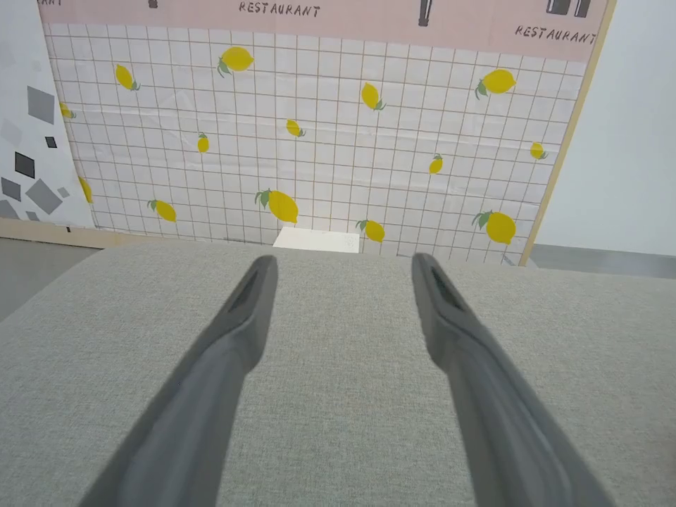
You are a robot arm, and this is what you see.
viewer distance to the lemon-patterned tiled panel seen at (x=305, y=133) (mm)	832
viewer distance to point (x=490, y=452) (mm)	68
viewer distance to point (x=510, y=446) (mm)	65
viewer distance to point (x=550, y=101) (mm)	764
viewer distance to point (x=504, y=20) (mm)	696
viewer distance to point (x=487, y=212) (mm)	902
